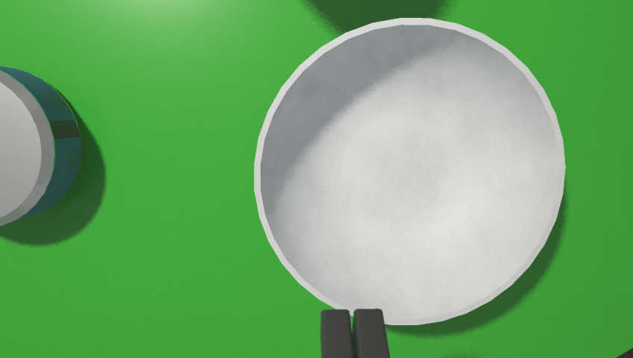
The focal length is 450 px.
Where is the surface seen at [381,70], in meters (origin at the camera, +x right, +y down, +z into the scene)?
(0.034, -0.057, 0.236)

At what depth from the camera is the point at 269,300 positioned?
272 mm

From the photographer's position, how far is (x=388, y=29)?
0.207m

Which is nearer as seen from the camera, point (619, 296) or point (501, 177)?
point (501, 177)

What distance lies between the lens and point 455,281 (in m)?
0.239

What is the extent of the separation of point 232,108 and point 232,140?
0.018 metres

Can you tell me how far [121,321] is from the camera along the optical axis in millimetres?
275

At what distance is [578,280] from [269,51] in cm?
22.6

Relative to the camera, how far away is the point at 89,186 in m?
0.263

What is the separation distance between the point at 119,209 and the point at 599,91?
0.926 feet

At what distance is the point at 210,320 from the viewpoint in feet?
0.899

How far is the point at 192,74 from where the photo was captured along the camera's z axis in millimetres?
253

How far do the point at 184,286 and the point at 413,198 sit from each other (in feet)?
0.479

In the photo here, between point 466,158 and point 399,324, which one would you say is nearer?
point 399,324

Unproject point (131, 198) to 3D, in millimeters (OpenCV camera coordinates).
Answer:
(-108, 11, 264)

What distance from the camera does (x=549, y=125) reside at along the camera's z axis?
212 millimetres

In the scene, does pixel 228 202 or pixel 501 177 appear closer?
pixel 501 177
